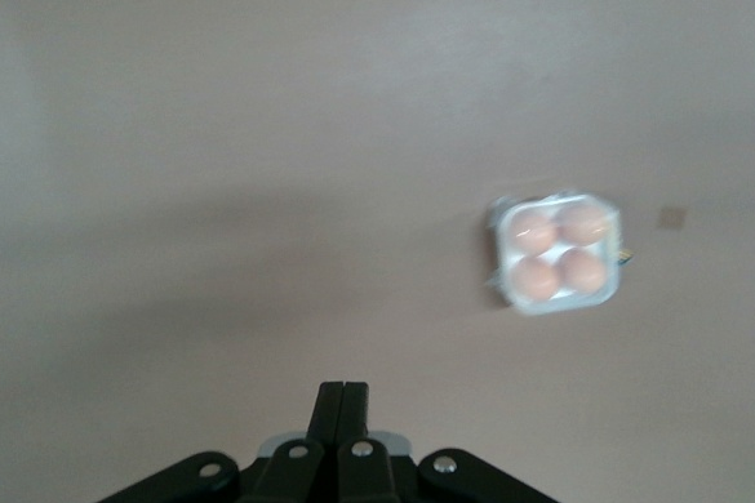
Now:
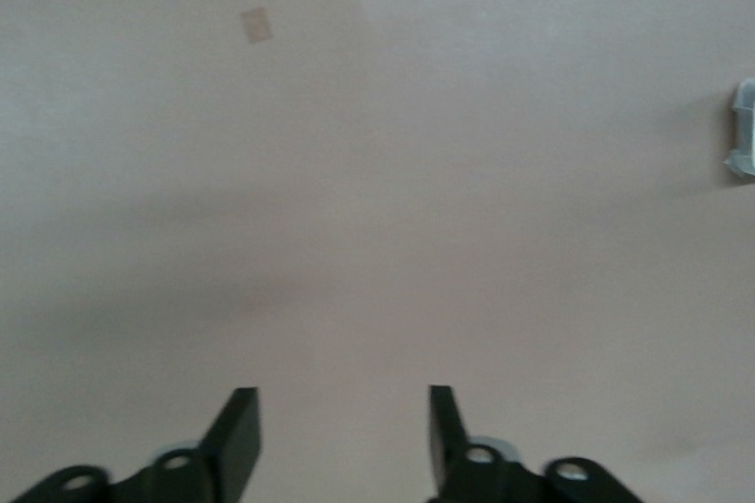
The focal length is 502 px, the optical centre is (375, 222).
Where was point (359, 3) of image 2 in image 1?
[56, 119]
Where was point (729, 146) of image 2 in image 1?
[490, 267]
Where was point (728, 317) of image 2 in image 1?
[511, 444]
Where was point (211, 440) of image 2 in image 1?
on the gripper
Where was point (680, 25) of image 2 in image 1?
[423, 141]
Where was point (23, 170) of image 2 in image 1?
out of view
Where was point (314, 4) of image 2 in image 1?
[3, 120]
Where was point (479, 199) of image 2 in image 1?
[213, 325]
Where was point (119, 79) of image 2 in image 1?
out of view
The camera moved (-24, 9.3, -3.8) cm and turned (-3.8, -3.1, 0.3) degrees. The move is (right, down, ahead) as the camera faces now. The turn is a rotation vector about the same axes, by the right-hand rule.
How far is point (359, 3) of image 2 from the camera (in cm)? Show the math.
Same point in image 1: (56, 119)
Lens distortion: small
Corrected for the turn = (56, 119) rotated by (3.8, 3.1, -0.3) degrees = (88, 89)
Shift in x = 88 − 359 = -271 px
Pixels from centre = 88 − 375 = -287 px
Depth = (focal length × move right − pixels from centre × move ahead) / shift = (502 × (-24) − (-287) × (-3.8)) / (-271) = (-12048 − 1090.6) / (-271) = -13138.6 / (-271) = 48.5 cm
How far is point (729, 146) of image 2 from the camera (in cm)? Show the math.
Same point in image 1: (490, 267)
Lens distortion: small
Corrected for the turn = (490, 267) rotated by (3.8, 3.1, -0.3) degrees = (519, 233)
Shift in x = 519 − 729 = -210 px
Pixels from centre = 519 − 375 = 144 px
Depth = (focal length × move right − pixels from centre × move ahead) / shift = (502 × (-24) − 144 × (-3.8)) / (-210) = (-12048 − (-547.2)) / (-210) = -11500.8 / (-210) = 54.8 cm
